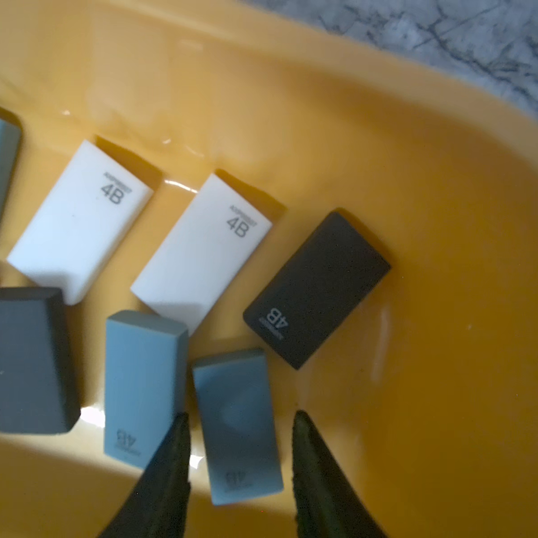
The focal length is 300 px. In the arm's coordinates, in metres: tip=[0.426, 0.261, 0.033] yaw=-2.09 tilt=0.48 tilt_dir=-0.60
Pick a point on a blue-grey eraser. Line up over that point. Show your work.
Blue-grey eraser: at (238, 418)
Spot straight below the gripper: (244, 430)
Gap right in the picture ≈ -0.002 m
Gap up in the picture ≈ 0.003 m
Picture right, in the arm's axes = (cos(yaw), sin(yaw)) = (cos(-2.09), sin(-2.09)) = (-0.496, -0.868)
Picture up, in the arm's axes = (-sin(yaw), cos(yaw)) = (0.868, -0.496)
Move = gap right * picture right + gap up * picture up = -0.002 * (-0.496, -0.868) + 0.003 * (0.868, -0.496) = (0.004, 0.000) m
Goal = tip + move = (0.426, 0.261) + (0.004, 0.000) = (0.430, 0.261) m
Length of the move = sqrt(0.004^2 + 0.000^2) = 0.004 m
Lined up before moving (within 0.02 m)? 0.004 < 0.02, so yes
